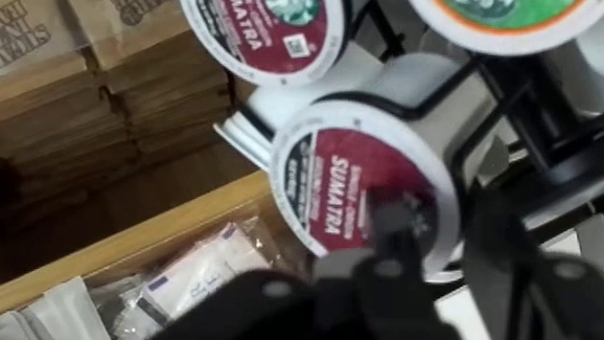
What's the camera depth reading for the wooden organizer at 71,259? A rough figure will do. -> Somewhere near 11 inches.
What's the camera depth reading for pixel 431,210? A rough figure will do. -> Somewhere near 7 inches.
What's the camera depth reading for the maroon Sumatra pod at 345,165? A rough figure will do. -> Somewhere near 7 inches.
